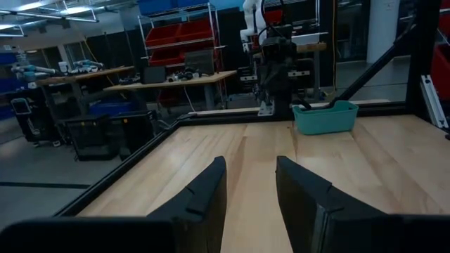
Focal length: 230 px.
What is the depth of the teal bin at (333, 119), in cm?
56.4
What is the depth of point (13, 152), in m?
3.47
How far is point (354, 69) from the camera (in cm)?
431.2
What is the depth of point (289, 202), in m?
0.09
